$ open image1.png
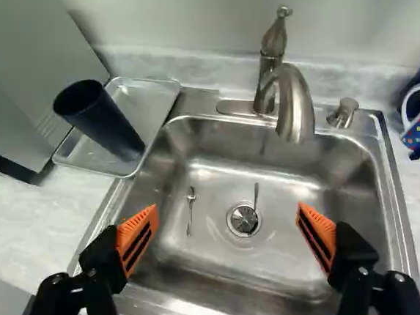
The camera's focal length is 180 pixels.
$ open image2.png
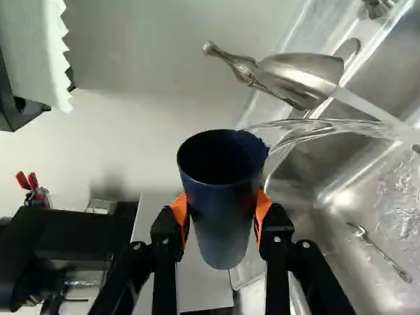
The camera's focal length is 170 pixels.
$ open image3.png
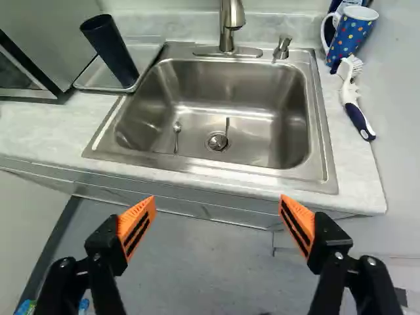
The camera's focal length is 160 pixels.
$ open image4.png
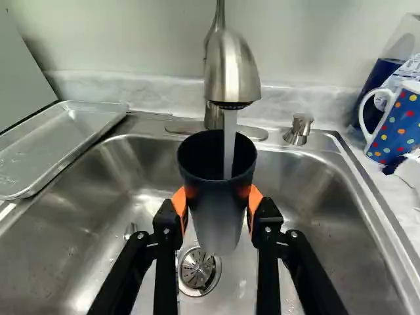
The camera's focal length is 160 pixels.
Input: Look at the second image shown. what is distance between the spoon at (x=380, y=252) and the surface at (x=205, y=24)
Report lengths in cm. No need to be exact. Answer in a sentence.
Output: The straight-line distance between the spoon at (x=380, y=252) and the surface at (x=205, y=24) is 64cm.
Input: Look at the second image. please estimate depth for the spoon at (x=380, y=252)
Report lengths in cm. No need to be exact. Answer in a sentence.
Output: The camera is separated from the spoon at (x=380, y=252) by 36cm.
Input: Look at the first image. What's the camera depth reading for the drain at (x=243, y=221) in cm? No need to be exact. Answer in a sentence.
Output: The estimated depth of the drain at (x=243, y=221) from the camera is 55cm.
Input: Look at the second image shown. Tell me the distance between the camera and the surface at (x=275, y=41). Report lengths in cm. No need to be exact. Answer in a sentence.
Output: The estimated depth of the surface at (x=275, y=41) from the camera is 42cm.
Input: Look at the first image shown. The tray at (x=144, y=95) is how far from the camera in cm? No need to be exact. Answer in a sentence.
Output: The range from the camera to the tray at (x=144, y=95) is 57cm.
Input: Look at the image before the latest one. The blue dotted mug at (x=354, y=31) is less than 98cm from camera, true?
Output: Yes
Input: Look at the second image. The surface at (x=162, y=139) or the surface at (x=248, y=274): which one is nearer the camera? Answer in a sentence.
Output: Of the surface at (x=162, y=139) and the surface at (x=248, y=274), the one in front from the camera's view is the surface at (x=248, y=274).
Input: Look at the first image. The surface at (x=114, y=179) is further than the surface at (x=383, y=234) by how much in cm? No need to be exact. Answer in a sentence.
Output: Behind the surface at (x=383, y=234), at a greater camera distance, sits the surface at (x=114, y=179), by 14cm.
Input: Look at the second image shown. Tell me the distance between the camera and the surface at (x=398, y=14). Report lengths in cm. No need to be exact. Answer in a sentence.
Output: The surface at (x=398, y=14) is at a depth of 26cm.
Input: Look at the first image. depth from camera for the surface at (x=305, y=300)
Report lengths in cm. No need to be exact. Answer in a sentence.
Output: From the lens, the surface at (x=305, y=300) is about 39cm away.
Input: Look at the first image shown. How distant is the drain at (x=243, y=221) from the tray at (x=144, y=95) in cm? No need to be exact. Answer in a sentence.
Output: The vector from the tray at (x=144, y=95) to the drain at (x=243, y=221) has a length of 50cm.
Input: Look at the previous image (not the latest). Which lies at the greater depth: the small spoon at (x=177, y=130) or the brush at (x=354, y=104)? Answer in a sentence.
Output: Comparing how far the small spoon at (x=177, y=130) and the brush at (x=354, y=104) are from the camera, the farther is the small spoon.
